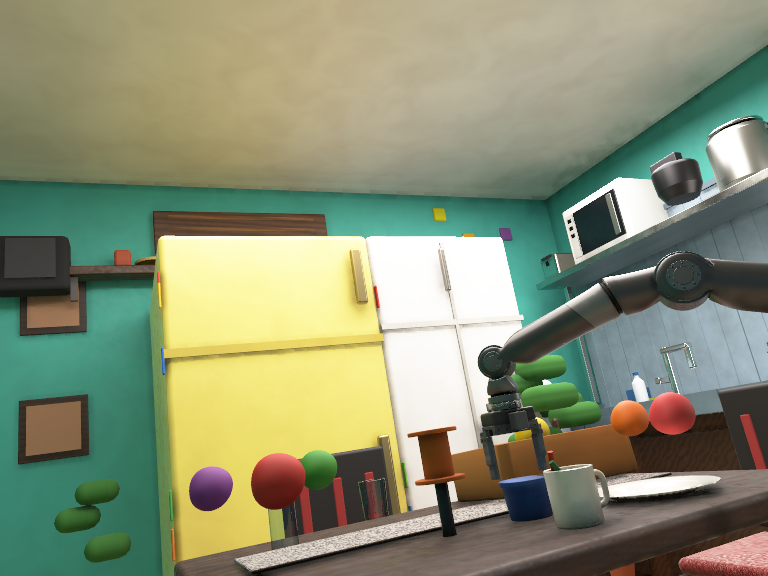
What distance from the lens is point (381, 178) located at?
453.6 cm

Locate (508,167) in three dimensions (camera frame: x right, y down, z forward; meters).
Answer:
(1.016, -0.983, 4.704)

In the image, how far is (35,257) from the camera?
3.446m

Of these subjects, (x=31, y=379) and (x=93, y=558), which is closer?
(x=93, y=558)

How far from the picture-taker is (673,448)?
2.891 metres

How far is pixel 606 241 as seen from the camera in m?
4.099

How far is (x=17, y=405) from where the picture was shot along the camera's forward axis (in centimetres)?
336.5

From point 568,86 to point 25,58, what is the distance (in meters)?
3.043

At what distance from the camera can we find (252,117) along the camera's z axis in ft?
11.413

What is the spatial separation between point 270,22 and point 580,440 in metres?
2.334

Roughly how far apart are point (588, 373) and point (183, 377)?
10.730 feet

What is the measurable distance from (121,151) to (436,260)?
2.093 meters

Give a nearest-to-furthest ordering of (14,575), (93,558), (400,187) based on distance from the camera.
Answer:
(93,558)
(14,575)
(400,187)

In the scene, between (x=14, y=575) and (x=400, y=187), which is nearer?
(x=14, y=575)

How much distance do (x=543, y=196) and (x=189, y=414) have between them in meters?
4.010

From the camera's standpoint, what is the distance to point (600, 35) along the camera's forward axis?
3.244m

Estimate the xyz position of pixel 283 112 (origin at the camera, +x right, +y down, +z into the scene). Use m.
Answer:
(-0.606, -1.059, 3.479)

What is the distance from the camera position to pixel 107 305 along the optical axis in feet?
12.209

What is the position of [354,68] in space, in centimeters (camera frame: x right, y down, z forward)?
(-16.3, -121.2, 318.5)

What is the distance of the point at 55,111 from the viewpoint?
3.139 m

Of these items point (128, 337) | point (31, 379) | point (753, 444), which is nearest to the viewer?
point (753, 444)

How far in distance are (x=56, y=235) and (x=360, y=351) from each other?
7.439ft

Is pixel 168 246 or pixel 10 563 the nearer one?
pixel 168 246
